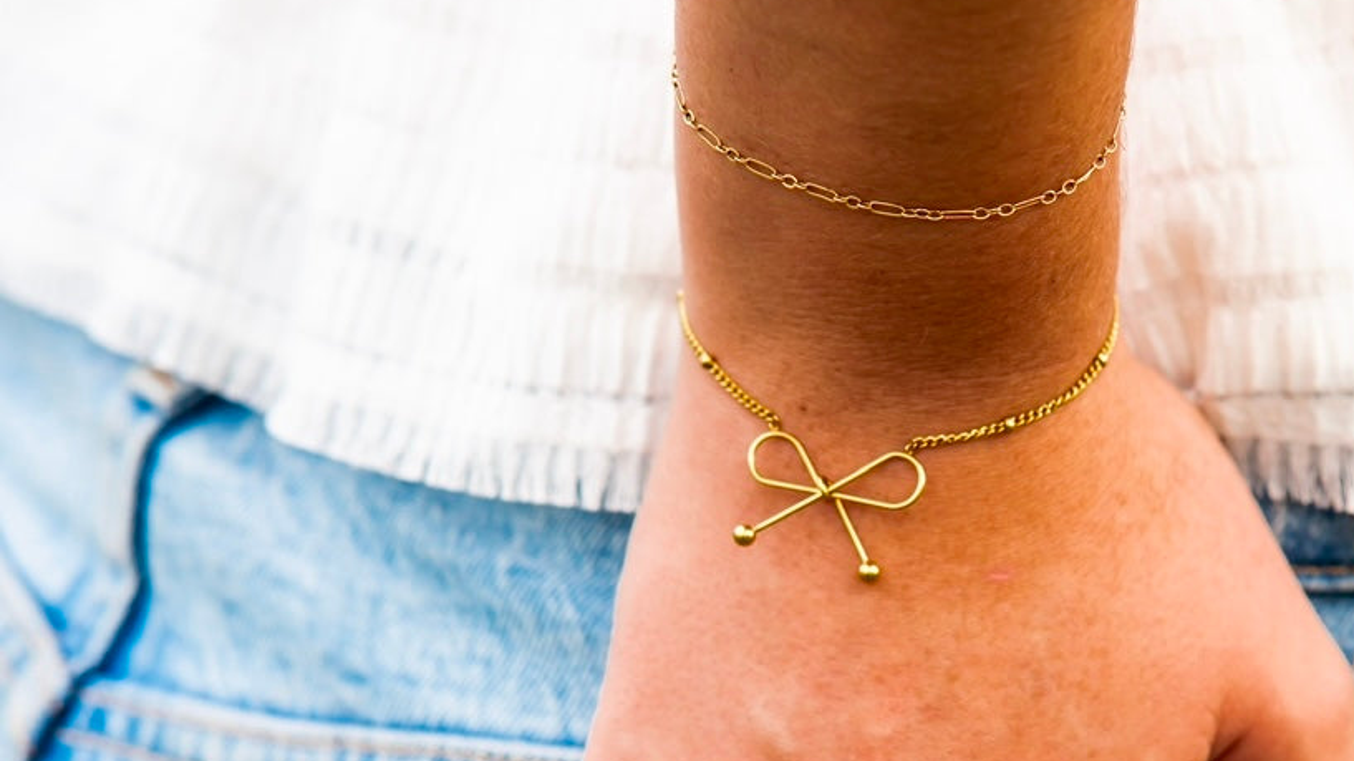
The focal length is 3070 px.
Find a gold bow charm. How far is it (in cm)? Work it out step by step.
Location: (827, 494)
Endpoints: (749, 471), (913, 504)
Size in the image = sqrt((913 - 749)^2 + (504 - 471)^2) = 167 px
True size ≈ 2.1 cm
Distance from the camera = focal length * true size / size in the image = 3070 * 2.1 / 167 = 38.6 cm
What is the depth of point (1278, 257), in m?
0.41
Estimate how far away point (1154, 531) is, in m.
0.40
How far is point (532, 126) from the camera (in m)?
0.41
